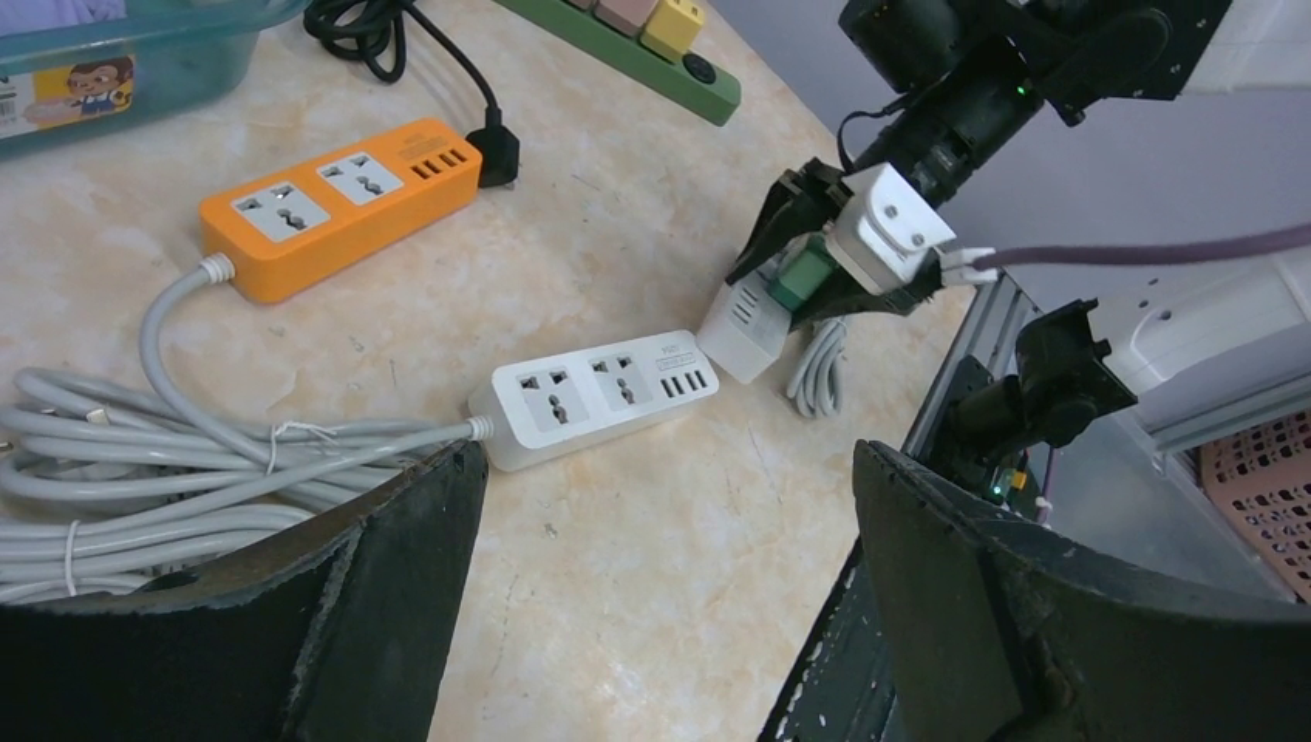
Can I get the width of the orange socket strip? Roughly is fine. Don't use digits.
Two inches

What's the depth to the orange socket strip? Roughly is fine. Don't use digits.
Thirteen inches

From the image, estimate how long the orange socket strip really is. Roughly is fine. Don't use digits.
Six inches

